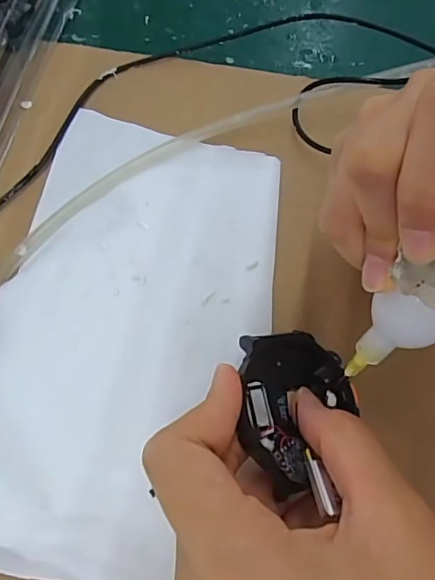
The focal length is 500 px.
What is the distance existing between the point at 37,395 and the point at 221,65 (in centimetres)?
19.7

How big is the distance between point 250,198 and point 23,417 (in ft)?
0.43

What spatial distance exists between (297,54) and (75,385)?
21.8 cm

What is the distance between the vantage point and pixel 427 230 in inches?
4.91

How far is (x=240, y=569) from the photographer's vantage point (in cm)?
12.2

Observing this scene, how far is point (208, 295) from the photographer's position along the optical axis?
21.8cm

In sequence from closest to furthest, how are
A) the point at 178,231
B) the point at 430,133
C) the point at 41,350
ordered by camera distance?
1. the point at 430,133
2. the point at 41,350
3. the point at 178,231

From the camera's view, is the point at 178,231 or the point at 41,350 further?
the point at 178,231

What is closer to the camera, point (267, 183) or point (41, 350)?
point (41, 350)

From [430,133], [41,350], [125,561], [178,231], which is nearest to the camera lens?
[430,133]

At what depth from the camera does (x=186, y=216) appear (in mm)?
234

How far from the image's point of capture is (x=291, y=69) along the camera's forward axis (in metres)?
0.28

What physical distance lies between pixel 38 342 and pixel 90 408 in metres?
0.04

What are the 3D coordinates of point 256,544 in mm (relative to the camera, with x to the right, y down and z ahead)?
(10, 58, 126)

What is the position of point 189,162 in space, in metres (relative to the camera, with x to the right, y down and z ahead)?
(-0.014, -0.065, 0.243)

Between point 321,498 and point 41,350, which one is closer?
point 321,498

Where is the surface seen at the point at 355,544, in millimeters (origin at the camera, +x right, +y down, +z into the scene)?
(36, 63, 136)

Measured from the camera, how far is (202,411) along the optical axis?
15.8cm

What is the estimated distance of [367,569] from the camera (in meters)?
0.13

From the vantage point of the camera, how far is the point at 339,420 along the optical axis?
0.546 ft

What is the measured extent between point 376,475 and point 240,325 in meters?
0.08

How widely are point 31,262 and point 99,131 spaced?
0.262 ft

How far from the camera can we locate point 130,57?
0.899 feet
